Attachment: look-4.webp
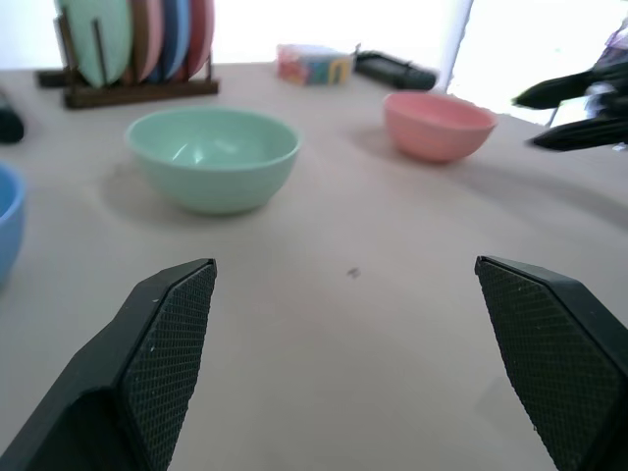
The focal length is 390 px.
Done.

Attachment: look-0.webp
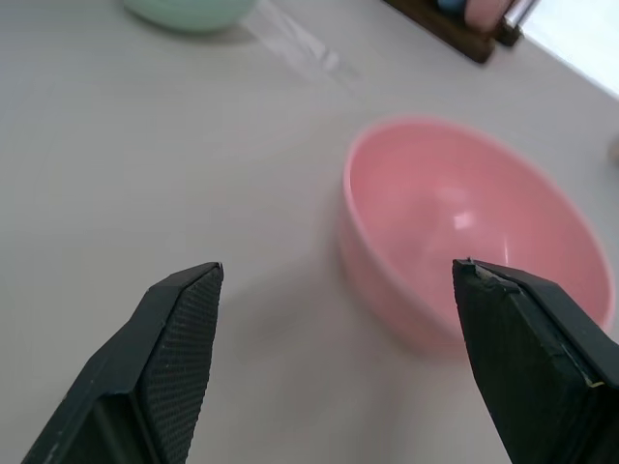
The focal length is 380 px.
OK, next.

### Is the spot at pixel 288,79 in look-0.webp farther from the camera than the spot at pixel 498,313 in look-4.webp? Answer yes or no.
yes

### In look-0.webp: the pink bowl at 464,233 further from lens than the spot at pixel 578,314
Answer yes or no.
yes

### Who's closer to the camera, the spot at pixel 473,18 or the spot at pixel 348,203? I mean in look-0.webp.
the spot at pixel 348,203

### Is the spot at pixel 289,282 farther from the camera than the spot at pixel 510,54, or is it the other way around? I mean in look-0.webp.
the spot at pixel 510,54

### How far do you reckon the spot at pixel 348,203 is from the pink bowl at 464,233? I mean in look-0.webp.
about 107 millimeters

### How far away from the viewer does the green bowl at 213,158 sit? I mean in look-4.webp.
about 366 millimeters

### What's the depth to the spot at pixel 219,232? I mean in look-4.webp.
about 293 millimeters

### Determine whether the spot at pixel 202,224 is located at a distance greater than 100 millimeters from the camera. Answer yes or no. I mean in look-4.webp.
yes

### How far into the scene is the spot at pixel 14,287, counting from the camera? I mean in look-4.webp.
about 222 millimeters

